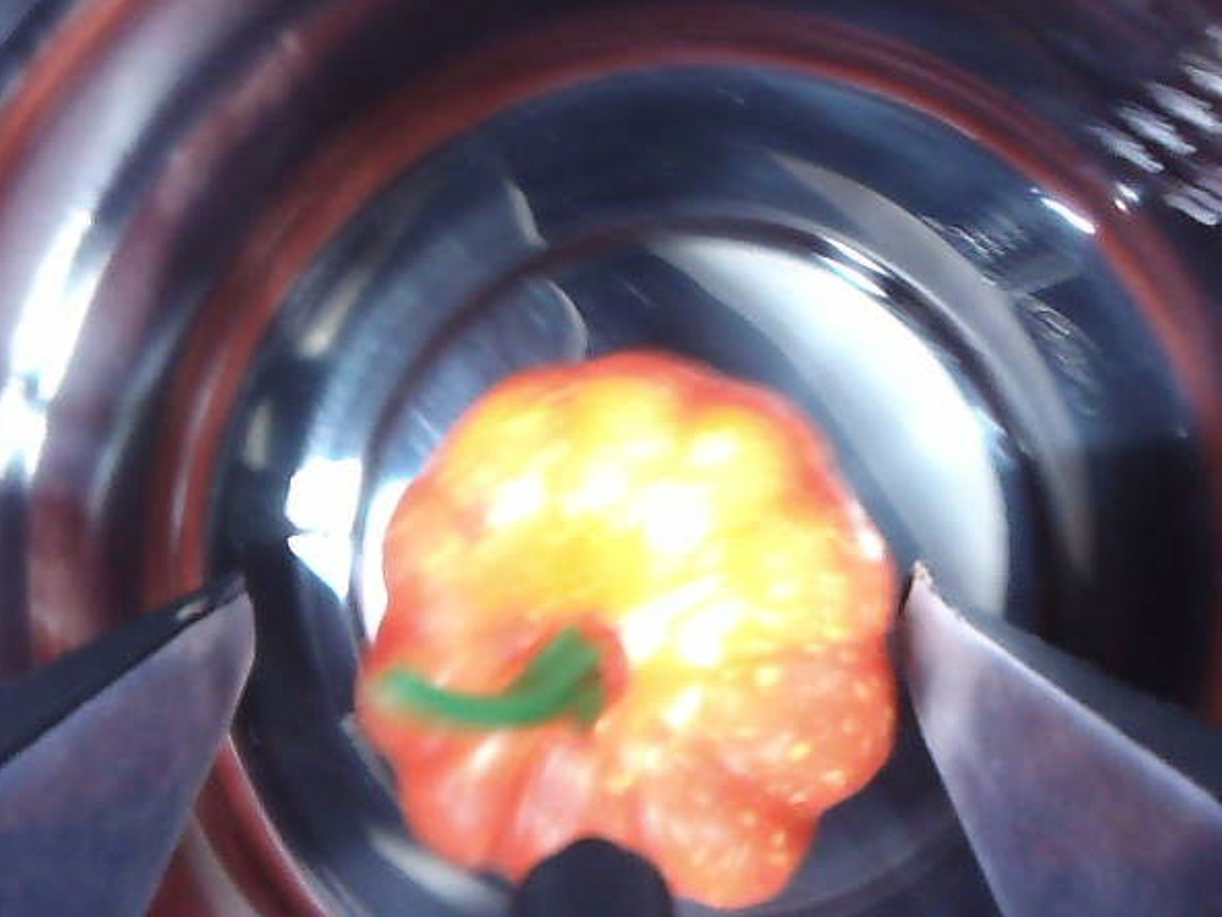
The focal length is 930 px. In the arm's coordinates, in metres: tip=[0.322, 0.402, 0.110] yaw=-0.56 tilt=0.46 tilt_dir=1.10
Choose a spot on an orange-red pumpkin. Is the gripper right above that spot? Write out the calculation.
Orange-red pumpkin: pixel (635, 608)
Where the gripper would land: (578, 599)
Gap right in the picture ≈ 0.007 m
Gap up in the picture ≈ 0.002 m
Picture right, in the arm's axes = (cos(yaw), sin(yaw)) = (cos(-0.56), sin(-0.56)) = (0.847, -0.531)
Picture up, in the arm's axes = (-sin(yaw), cos(yaw)) = (0.531, 0.847)
Move = gap right · picture right + gap up · picture up = 0.007 · (0.847, -0.531) + 0.002 · (0.531, 0.847) = (0.007, -0.002) m
New position = tip + move = (0.322, 0.402) + (0.007, -0.002) = (0.329, 0.400) m
Length of the move = √(0.007² + (-0.002)²) = 0.007 m
Lined up (within 0.02 m)? 0.007 < 0.02, so yes
